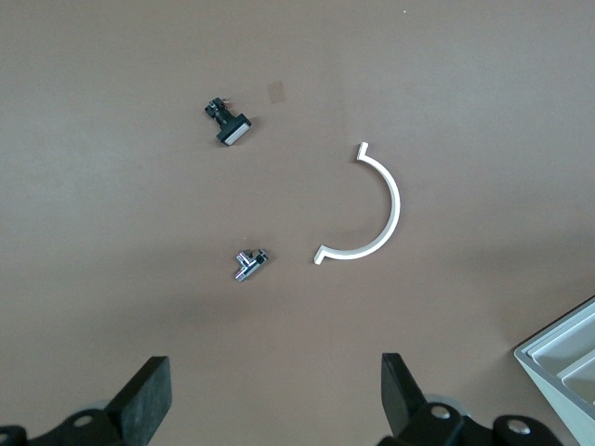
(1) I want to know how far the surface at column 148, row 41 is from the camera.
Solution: 51.8 cm
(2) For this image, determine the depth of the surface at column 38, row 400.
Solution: 61.0 cm
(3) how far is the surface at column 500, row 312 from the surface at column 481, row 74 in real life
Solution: 37.1 cm
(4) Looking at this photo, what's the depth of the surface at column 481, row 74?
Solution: 52.2 cm
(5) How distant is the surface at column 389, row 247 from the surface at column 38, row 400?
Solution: 64.4 cm
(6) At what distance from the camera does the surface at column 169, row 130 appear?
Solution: 53.8 cm
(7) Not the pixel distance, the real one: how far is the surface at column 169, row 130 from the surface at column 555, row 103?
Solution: 57.4 cm
